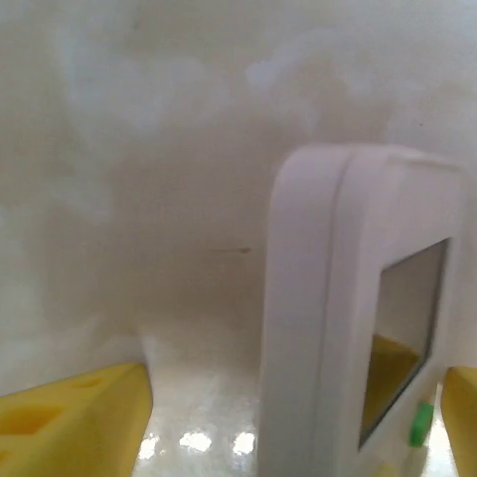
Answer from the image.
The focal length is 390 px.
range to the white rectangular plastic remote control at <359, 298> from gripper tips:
5 centimetres
